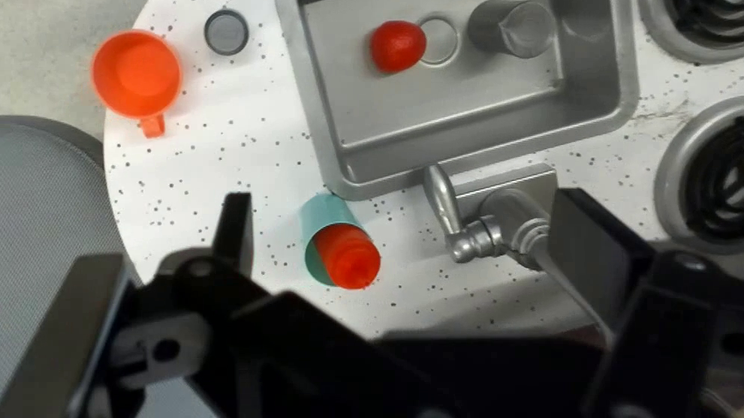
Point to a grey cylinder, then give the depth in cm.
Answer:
(225, 32), 33.7 centimeters
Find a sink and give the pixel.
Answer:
(348, 177)
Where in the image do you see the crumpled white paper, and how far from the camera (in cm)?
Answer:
The camera can't see the crumpled white paper from here.
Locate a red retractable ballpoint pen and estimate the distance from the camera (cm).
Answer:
I can't answer that: there isn't a red retractable ballpoint pen in the photo.
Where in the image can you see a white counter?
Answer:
(229, 163)
